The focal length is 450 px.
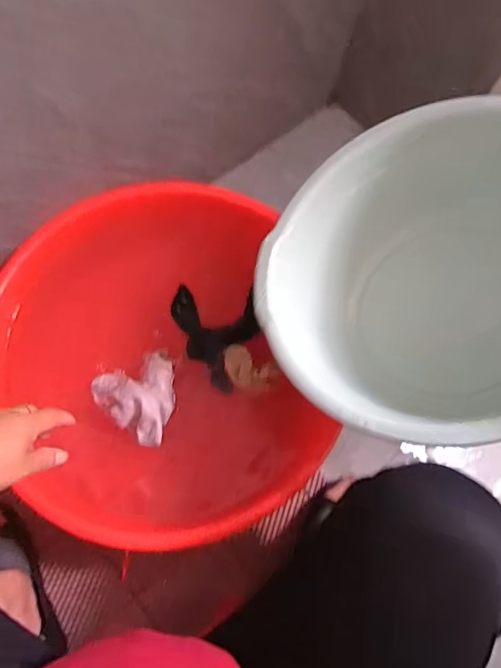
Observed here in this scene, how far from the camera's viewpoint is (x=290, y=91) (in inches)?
35.27

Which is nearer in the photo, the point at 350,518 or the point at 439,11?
the point at 350,518

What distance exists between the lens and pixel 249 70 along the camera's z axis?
0.755 metres

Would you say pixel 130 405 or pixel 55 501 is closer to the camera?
pixel 55 501

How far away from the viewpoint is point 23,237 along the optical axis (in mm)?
654

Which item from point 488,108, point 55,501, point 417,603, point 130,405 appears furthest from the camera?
point 130,405

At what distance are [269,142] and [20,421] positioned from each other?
0.811m

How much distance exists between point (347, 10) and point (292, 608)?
3.111 feet

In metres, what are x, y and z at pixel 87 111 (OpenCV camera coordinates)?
(-0.218, -0.299, 0.590)

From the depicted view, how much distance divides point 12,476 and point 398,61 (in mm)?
935

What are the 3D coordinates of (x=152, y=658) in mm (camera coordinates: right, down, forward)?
(-78, 254, 356)

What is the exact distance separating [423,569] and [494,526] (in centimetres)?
6.8

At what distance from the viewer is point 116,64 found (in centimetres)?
58.0

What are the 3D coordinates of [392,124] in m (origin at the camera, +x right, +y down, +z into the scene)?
(0.167, -0.249, 0.540)

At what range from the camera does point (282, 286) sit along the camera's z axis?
57.0 cm

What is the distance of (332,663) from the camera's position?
0.394 meters

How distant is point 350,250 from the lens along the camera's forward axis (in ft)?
2.086

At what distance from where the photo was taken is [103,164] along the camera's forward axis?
66.4cm

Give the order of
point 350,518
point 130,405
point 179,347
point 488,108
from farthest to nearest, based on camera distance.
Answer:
1. point 179,347
2. point 130,405
3. point 488,108
4. point 350,518

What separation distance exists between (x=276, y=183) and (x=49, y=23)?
0.630 m

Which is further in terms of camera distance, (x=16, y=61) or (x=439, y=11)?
(x=439, y=11)

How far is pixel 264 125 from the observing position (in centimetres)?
92.2

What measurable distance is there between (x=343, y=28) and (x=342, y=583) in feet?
3.020
